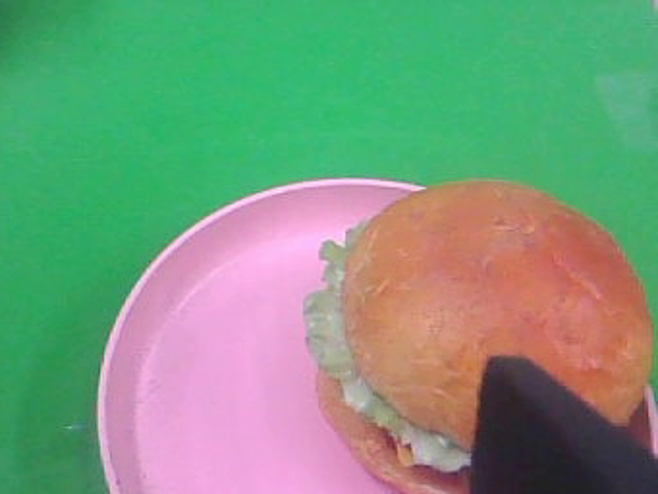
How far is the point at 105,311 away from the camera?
0.426 m

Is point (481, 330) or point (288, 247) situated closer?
point (481, 330)

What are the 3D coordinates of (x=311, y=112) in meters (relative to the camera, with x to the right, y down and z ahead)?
(-0.009, -0.071, 0.507)

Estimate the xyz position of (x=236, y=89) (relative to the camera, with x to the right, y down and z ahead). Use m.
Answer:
(-0.050, -0.085, 0.516)

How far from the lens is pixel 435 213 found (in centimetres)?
34.0

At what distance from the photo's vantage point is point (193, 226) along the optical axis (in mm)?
423

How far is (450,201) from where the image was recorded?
0.343m

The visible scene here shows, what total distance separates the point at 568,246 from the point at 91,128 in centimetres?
26.7

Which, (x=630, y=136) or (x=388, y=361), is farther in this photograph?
(x=630, y=136)

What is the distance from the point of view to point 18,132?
0.488 meters

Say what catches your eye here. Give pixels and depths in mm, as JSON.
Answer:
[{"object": "burger", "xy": [483, 327], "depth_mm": 320}, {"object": "pink plate", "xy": [226, 491], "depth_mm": 377}]

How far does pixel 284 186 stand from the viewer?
44.0cm

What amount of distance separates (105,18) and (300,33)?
4.52 inches

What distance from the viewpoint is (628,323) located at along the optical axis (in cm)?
32.5

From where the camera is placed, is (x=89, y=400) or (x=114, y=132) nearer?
(x=89, y=400)

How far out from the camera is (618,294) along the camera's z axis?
0.327 meters

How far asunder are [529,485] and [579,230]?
23.4 centimetres

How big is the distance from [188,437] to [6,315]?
103 millimetres
